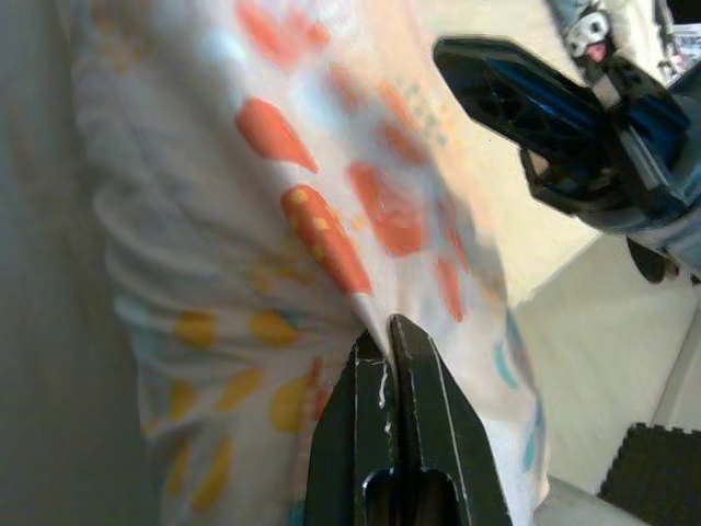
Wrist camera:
Which object has the greater depth, the spot at pixel (x=634, y=31) or the black wedge at (x=483, y=68)?
the spot at pixel (x=634, y=31)
How far does the spot at pixel (x=420, y=308) lie from the point of view of this shot? Roughly is fine.
I'd say 15 cm.
If I'm looking through this camera, how far away is the spot at pixel (x=395, y=426)? Roughly is fine.
About 8 cm.
Which is nearest the camera out of the spot at pixel (x=157, y=144) and the spot at pixel (x=520, y=110)?
The spot at pixel (x=157, y=144).
